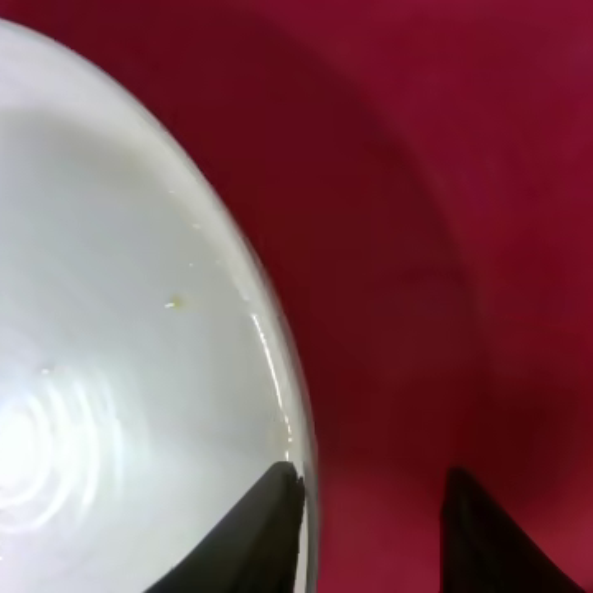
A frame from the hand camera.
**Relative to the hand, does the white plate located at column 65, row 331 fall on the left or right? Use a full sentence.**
In the photo, the white plate located at column 65, row 331 is found to the left of the gripper.

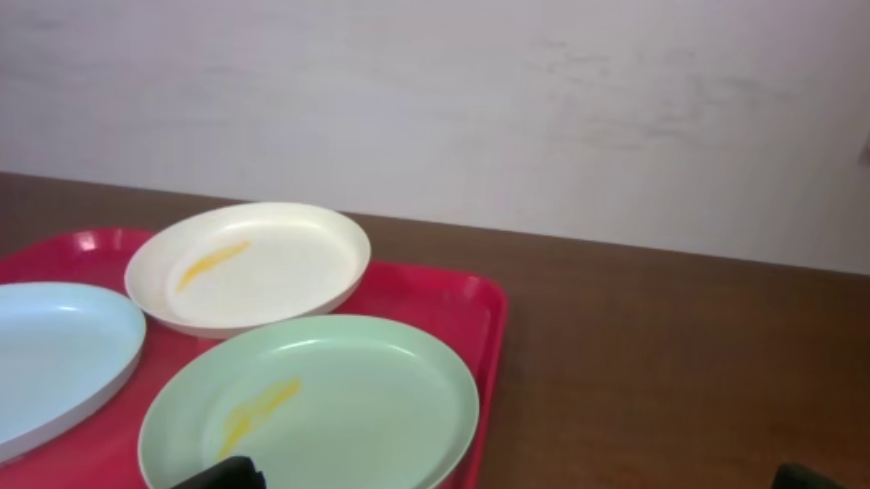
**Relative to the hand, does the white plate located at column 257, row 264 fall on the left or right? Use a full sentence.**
In the photo, the white plate located at column 257, row 264 is found to the left of the gripper.

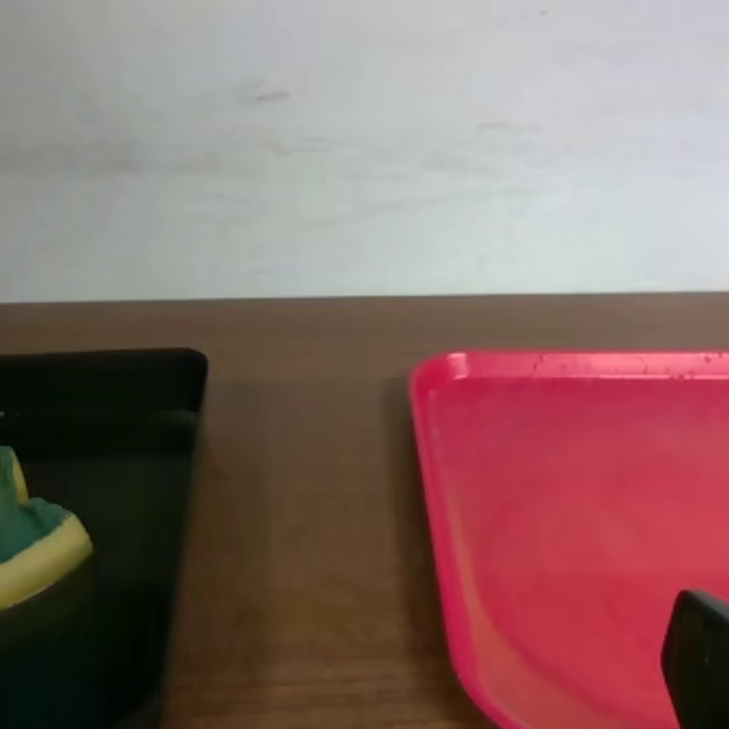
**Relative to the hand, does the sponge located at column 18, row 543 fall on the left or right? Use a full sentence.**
In the photo, the sponge located at column 18, row 543 is found to the left of the gripper.

